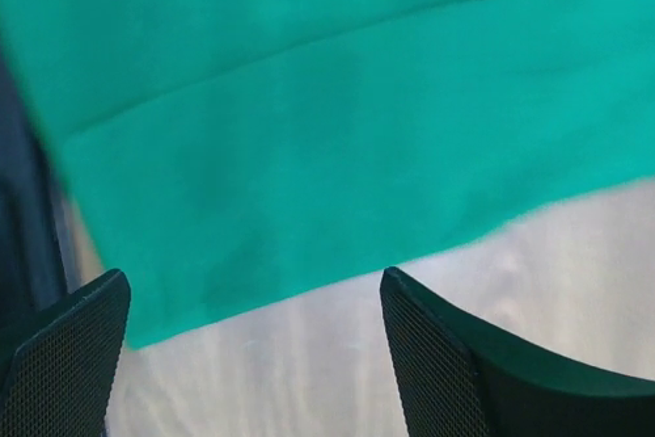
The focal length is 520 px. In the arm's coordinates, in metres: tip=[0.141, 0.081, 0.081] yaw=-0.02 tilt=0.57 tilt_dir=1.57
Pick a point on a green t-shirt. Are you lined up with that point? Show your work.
Green t-shirt: pixel (290, 93)
Where the gripper would land: (259, 210)
Error right in the picture ≈ 0.013 m
Error up in the picture ≈ 0.047 m
Picture right, in the arm's axes = (cos(yaw), sin(yaw)) = (cos(-0.02), sin(-0.02)) = (1.000, -0.020)
Picture up, in the arm's axes = (-sin(yaw), cos(yaw)) = (0.020, 1.000)
Move = error right × picture right + error up × picture up = 0.013 × (1.000, -0.020) + 0.047 × (0.020, 1.000) = (0.014, 0.047) m
New position = tip + move = (0.141, 0.081) + (0.014, 0.047) = (0.155, 0.128) m
Distance to move = √(0.014² + 0.047²) = 0.049 m
Lined up (within 0.02 m)? 0.049 ≥ 0.02, so no
